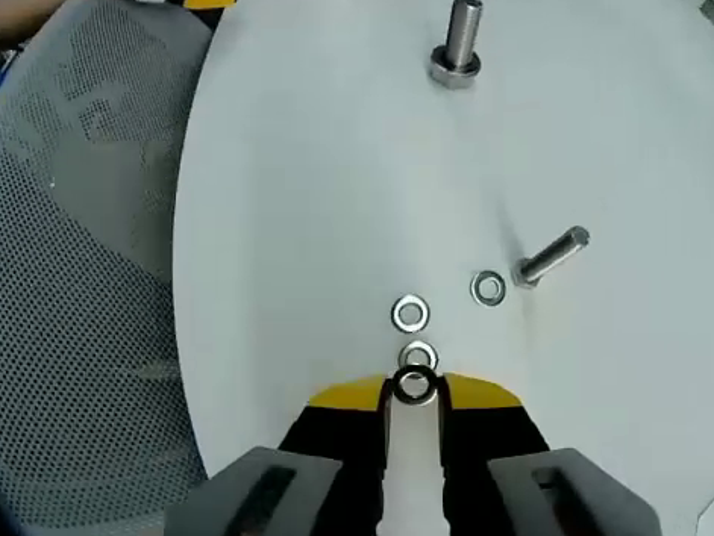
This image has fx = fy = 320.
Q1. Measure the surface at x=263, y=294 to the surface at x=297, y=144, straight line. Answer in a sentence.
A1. It comes to 3.8 inches.

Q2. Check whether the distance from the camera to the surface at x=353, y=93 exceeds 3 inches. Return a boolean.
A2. True

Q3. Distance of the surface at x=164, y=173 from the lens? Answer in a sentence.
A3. It's about 8.7 inches away.

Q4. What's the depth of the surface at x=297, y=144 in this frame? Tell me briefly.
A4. Close to 7.7 inches.

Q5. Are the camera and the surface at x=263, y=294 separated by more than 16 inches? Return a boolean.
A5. False

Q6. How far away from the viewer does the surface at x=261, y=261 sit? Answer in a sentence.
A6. The surface at x=261, y=261 sits about 7.0 inches away.

